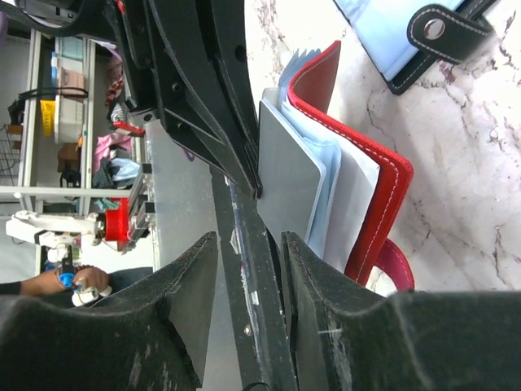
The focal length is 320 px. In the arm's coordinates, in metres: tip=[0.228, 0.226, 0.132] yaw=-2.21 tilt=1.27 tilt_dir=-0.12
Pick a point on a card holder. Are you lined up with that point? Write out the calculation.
Card holder: pixel (440, 32)
Spot straight below the gripper: (408, 235)
Gap right in the image: about 0.050 m
Gap up in the image: about 0.104 m
Image right, in the arm's axes = (cos(yaw), sin(yaw)) = (cos(-2.21), sin(-2.21)) = (-0.597, -0.803)
Image up, in the arm's axes = (-sin(yaw), cos(yaw)) = (0.803, -0.597)
Move = gap right * image right + gap up * image up = 0.050 * (-0.597, -0.803) + 0.104 * (0.803, -0.597) = (0.054, -0.102) m
Target = tip + move = (0.228, 0.226) + (0.054, -0.102) = (0.282, 0.124) m
Distance to move = sqrt(0.054^2 + (-0.102)^2) = 0.115 m
Lined up (within 0.02 m)? 0.115 >= 0.02, so no
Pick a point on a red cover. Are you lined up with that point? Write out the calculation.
Red cover: pixel (310, 91)
Spot straight below the gripper: (408, 235)
Gap right in the image: about 0.004 m
Gap up in the image: about 0.079 m
Image right, in the arm's axes = (cos(yaw), sin(yaw)) = (cos(-2.21), sin(-2.21)) = (-0.597, -0.803)
Image up, in the arm's axes = (-sin(yaw), cos(yaw)) = (0.803, -0.597)
Move = gap right * image right + gap up * image up = 0.004 * (-0.597, -0.803) + 0.079 * (0.803, -0.597) = (0.061, -0.050) m
Target = tip + move = (0.228, 0.226) + (0.061, -0.050) = (0.289, 0.176) m
Distance to move = sqrt(0.061^2 + (-0.050)^2) = 0.079 m
Lined up (within 0.02 m)? 0.079 >= 0.02, so no
